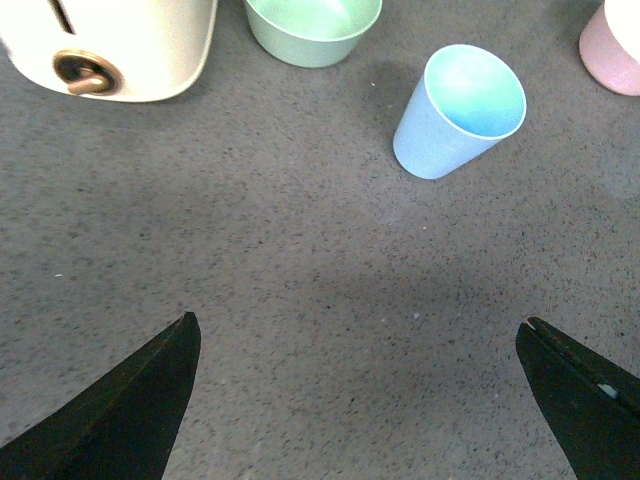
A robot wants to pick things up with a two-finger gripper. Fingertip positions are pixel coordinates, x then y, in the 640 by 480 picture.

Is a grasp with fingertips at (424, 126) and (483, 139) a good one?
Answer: No

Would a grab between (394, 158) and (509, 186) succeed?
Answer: No

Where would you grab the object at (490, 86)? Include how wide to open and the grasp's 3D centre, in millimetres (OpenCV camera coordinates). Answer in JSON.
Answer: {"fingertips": [[408, 79], [502, 153]], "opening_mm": 90, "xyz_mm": [101, -97, 298]}

